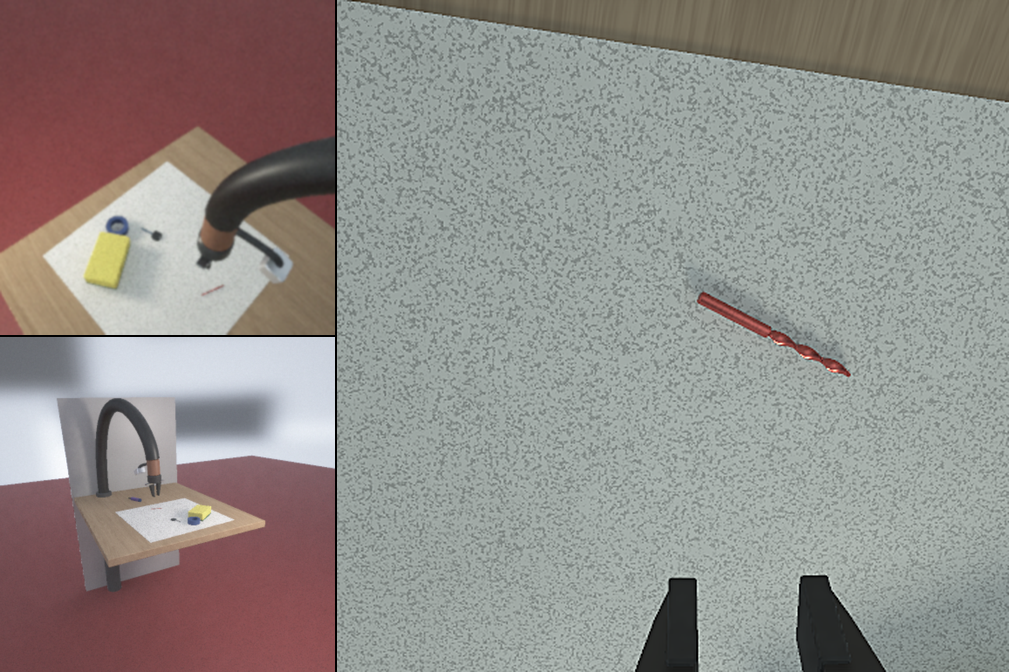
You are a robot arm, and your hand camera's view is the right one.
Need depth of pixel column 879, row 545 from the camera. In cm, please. 21.3
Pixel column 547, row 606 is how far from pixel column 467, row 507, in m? 0.050
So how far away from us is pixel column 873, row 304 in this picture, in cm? 17.7
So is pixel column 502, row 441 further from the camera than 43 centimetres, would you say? no
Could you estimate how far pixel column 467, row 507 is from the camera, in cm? 20.3
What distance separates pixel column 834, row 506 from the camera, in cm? 20.6
